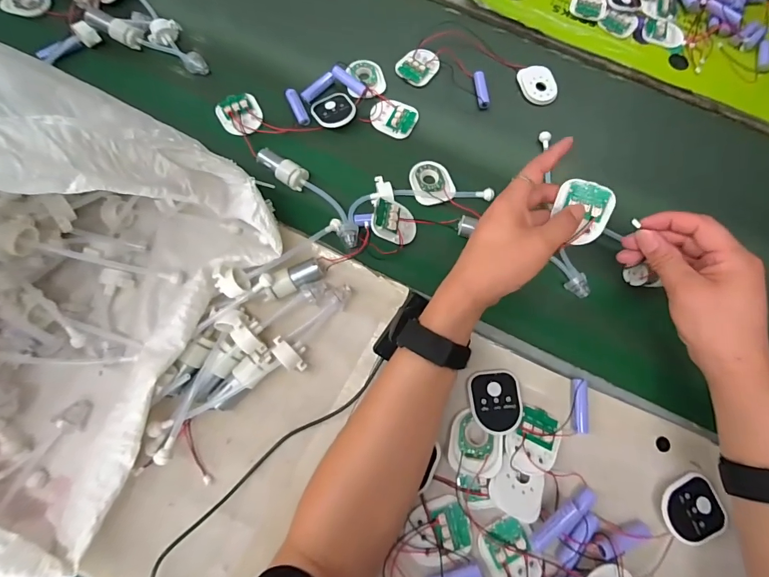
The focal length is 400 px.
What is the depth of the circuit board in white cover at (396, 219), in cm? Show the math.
Edges: (396, 201), (396, 245)
Real size ≈ 4.8 cm
Size in pixels = 245 − 201 = 44 px
Distance from the camera = focal length × real size / size in pixels = 400 × 4.8 / 44 = 43.6 cm
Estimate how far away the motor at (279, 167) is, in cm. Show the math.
Edges: (256, 153), (305, 184)
Real size ≈ 6.7 cm
Size in pixels = √((305 − 256)² + (184 − 153)²) = 58 px
Distance from the camera = focal length × real size / size in pixels = 400 × 6.7 / 58 = 46.2 cm
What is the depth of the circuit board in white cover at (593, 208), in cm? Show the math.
Edges: (581, 179), (581, 245)
Real size ≈ 6.0 cm
Size in pixels = 245 − 179 = 66 px
Distance from the camera = focal length × real size / size in pixels = 400 × 6.0 / 66 = 36.4 cm
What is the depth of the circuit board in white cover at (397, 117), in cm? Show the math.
Edges: (371, 108), (414, 127)
Real size ≈ 6.0 cm
Size in pixels = √((414 − 371)² + (127 − 108)²) = 47 px
Distance from the camera = focal length × real size / size in pixels = 400 × 6.0 / 47 = 51.1 cm
